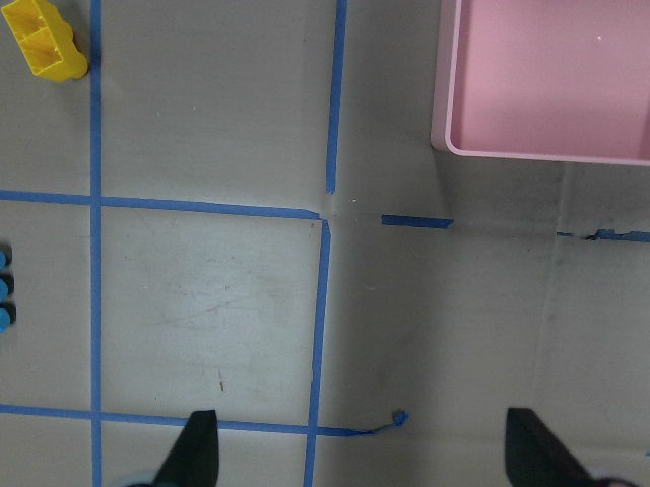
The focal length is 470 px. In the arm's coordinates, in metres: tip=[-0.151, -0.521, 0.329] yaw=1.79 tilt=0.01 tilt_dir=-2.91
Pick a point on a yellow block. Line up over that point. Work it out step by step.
Yellow block: at (46, 40)
Where the gripper would land: (342, 267)
Error right in the image ≈ -0.264 m
Error up in the image ≈ 0.222 m
Image right, in the arm's axes = (cos(yaw), sin(yaw)) = (cos(1.79), sin(1.79)) = (-0.217, 0.976)
Image up, in the arm's axes = (-sin(yaw), cos(yaw)) = (-0.976, -0.217)
Move = error right · image right + error up · image up = -0.264 · (-0.217, 0.976) + 0.222 · (-0.976, -0.217) = (-0.159, -0.306) m
Goal = tip + move = (-0.151, -0.521) + (-0.159, -0.306) = (-0.310, -0.827) m
Length of the move = √((-0.159)² + (-0.306)²) = 0.345 m
Lined up before the move (within 0.02 m)? 0.345 ≥ 0.02, so no
